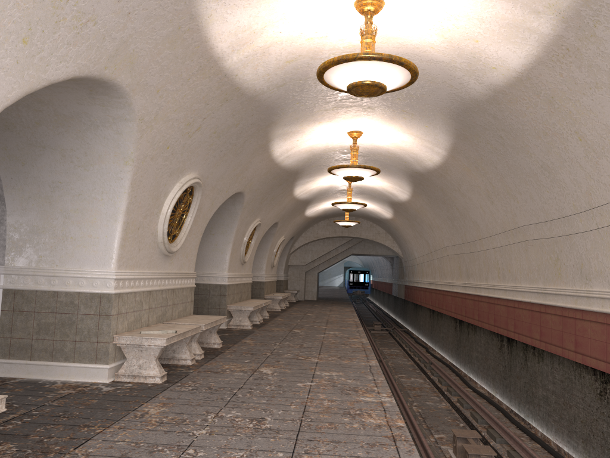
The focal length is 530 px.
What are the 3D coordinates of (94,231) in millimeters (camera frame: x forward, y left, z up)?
(5954, 2374, -24)

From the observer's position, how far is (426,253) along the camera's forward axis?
17.9 m

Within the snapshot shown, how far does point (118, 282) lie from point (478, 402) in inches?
251

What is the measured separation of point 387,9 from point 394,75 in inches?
34.5

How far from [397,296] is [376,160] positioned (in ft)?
54.3

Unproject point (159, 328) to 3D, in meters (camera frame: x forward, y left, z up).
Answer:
(6.74, 1.85, -1.27)

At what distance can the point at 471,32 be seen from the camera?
5.46 meters

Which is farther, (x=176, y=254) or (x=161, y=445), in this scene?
(x=176, y=254)

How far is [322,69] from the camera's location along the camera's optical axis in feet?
16.7

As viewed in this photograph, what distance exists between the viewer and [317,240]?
25.1 m

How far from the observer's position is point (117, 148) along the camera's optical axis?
5.56 m

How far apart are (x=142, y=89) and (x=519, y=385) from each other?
783 cm

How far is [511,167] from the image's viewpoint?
7748mm

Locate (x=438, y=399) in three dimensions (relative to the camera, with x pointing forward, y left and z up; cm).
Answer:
(1074, -272, -346)

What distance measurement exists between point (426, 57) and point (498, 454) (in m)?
5.36

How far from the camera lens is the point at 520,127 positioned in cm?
667

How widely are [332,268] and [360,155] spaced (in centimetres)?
5042

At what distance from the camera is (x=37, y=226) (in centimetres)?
600

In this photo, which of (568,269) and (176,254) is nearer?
(568,269)

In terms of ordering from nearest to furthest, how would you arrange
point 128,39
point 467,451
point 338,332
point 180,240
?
point 128,39
point 467,451
point 180,240
point 338,332

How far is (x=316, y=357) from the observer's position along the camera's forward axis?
817 cm

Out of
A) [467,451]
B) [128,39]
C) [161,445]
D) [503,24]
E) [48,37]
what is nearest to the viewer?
[48,37]

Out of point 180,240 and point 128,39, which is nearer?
point 128,39
